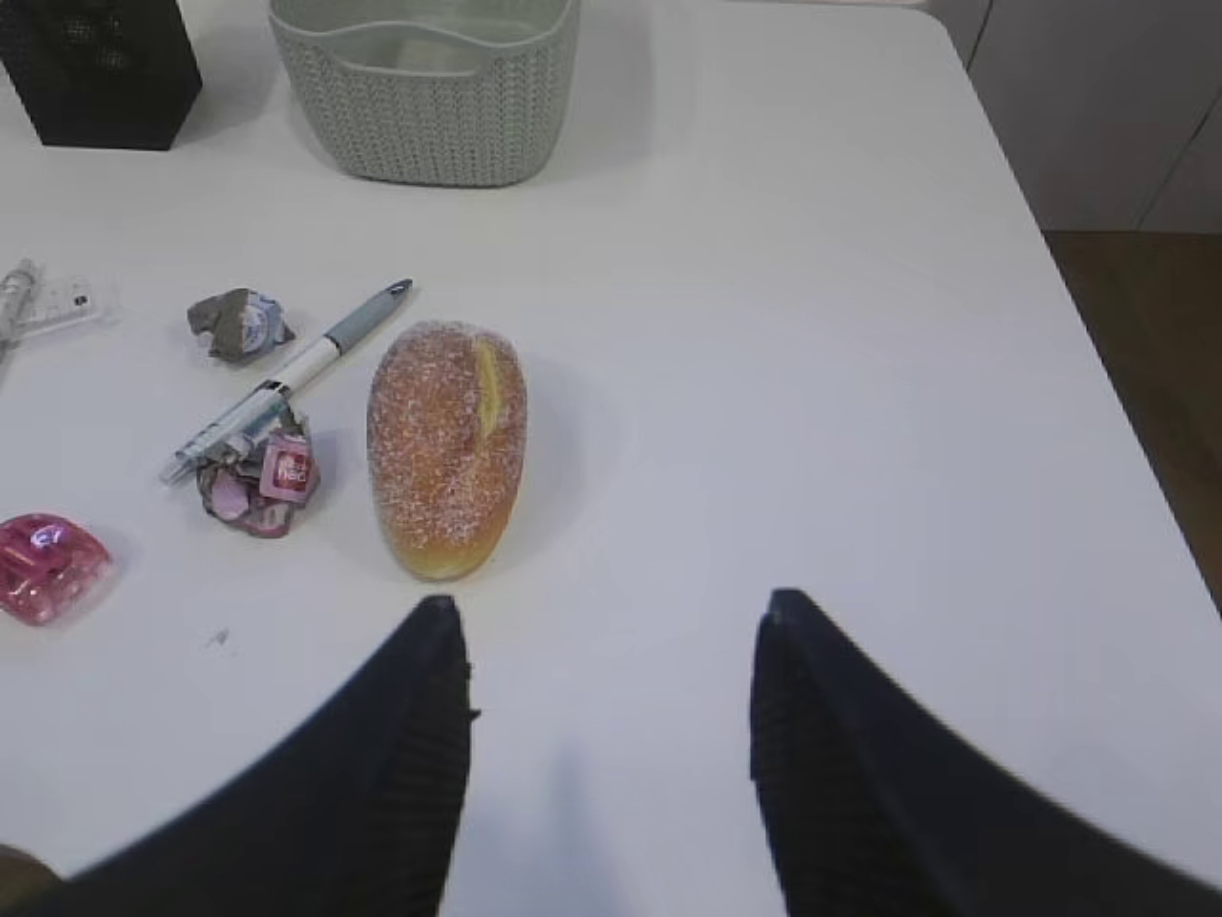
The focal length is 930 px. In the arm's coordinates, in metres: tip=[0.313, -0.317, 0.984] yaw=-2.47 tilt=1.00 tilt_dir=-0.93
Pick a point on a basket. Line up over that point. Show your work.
Basket: pixel (417, 90)
Going straight down, the gripper lands at: (565, 868)
Offset right in the picture: about -0.074 m
Offset up in the picture: about 0.347 m
Picture right, in the arm's axes = (cos(yaw), sin(yaw)) = (cos(-2.47), sin(-2.47)) = (-0.783, -0.622)
Picture up, in the arm's axes = (-sin(yaw), cos(yaw)) = (0.622, -0.783)
Move = offset right * picture right + offset up * picture up = -0.074 * (-0.783, -0.622) + 0.347 * (0.622, -0.783) = (0.274, -0.226) m
New position = tip + move = (0.313, -0.317) + (0.274, -0.226) = (0.587, -0.543) m
Distance to move = sqrt(0.274^2 + (-0.226)^2) = 0.355 m
Lined up before the move (within 0.02 m)? 0.355 >= 0.02, so no
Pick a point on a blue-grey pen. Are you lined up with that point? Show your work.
Blue-grey pen: pixel (252, 415)
Going straight down, the gripper lands at: (565, 868)
Offset right in the picture: about -0.136 m
Offset up in the picture: about 0.183 m
Picture right, in the arm's axes = (cos(yaw), sin(yaw)) = (cos(-2.47), sin(-2.47)) = (-0.783, -0.622)
Picture up, in the arm's axes = (-sin(yaw), cos(yaw)) = (0.622, -0.783)
Move = offset right * picture right + offset up * picture up = -0.136 * (-0.783, -0.622) + 0.183 * (0.622, -0.783) = (0.220, -0.059) m
New position = tip + move = (0.313, -0.317) + (0.220, -0.059) = (0.533, -0.376) m
Distance to move = sqrt(0.220^2 + (-0.059)^2) = 0.228 m
Lined up (within 0.02 m)? 0.228 >= 0.02, so no
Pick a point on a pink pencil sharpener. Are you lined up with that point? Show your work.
Pink pencil sharpener: pixel (52, 564)
Going straight down, the gripper lands at: (565, 868)
Offset right in the picture: about -0.189 m
Offset up in the picture: about 0.105 m
Picture right, in the arm's axes = (cos(yaw), sin(yaw)) = (cos(-2.47), sin(-2.47)) = (-0.783, -0.622)
Picture up, in the arm's axes = (-sin(yaw), cos(yaw)) = (0.622, -0.783)
Move = offset right * picture right + offset up * picture up = -0.189 * (-0.783, -0.622) + 0.105 * (0.622, -0.783) = (0.213, 0.035) m
New position = tip + move = (0.313, -0.317) + (0.213, 0.035) = (0.526, -0.282) m
Distance to move = sqrt(0.213^2 + 0.035^2) = 0.216 m
Lined up (within 0.02 m)? 0.216 >= 0.02, so no
